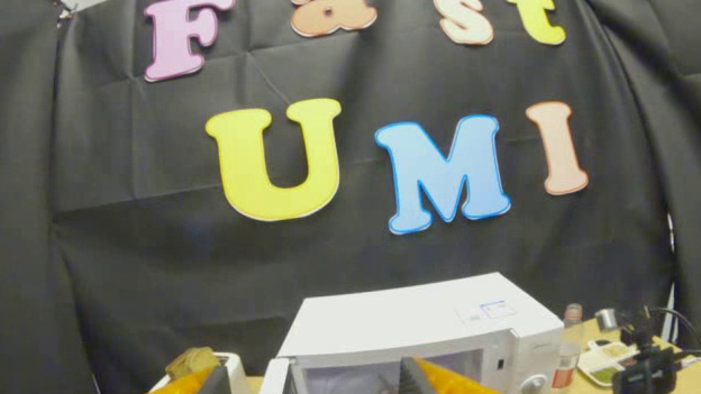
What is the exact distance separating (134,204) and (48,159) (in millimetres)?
311

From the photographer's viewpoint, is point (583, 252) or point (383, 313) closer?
point (383, 313)

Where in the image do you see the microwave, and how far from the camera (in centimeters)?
[421, 330], 51.7 centimeters

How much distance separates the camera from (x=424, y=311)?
599mm

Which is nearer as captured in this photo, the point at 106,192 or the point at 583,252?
the point at 106,192

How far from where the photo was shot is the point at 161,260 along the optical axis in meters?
0.801

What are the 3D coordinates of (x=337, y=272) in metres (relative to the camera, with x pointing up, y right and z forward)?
(-0.216, -0.030, 0.889)

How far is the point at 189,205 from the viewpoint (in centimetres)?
82.7

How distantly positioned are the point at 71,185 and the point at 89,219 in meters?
0.120

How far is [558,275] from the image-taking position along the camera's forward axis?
3.089ft

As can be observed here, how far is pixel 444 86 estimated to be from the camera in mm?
955

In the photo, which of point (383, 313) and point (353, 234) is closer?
point (383, 313)

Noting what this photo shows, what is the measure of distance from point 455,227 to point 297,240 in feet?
1.385

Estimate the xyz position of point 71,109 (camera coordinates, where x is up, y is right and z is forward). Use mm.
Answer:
(297, -782, 765)

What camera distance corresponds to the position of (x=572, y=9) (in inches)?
39.60

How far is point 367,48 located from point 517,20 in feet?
1.879

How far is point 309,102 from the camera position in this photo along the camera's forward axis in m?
0.910

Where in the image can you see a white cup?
(233, 381)

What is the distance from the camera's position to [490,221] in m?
0.947
